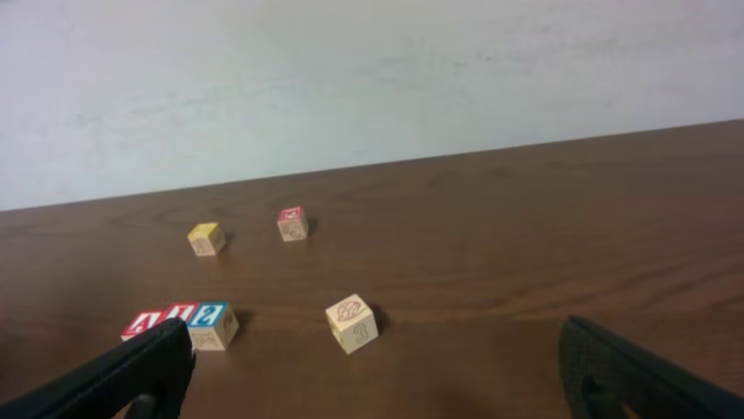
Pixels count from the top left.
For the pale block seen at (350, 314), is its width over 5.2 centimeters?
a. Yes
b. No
b.
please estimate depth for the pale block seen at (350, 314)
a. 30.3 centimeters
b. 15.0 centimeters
a.
